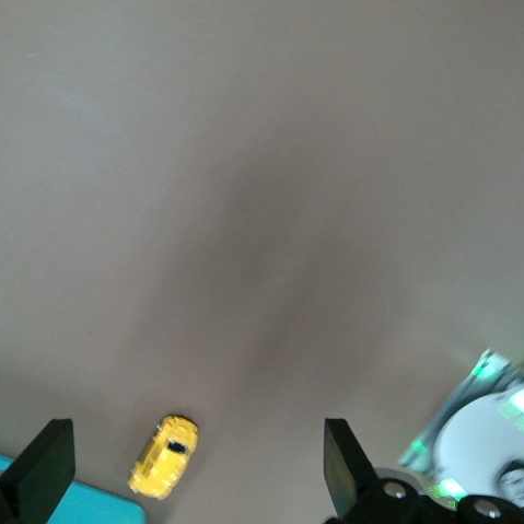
What offset, measured in the gripper's frame, separates the fingertips from the yellow beetle car (inches)? Roughly is fine. Positive means right and down and forward.
=> [-2, +5, +9]
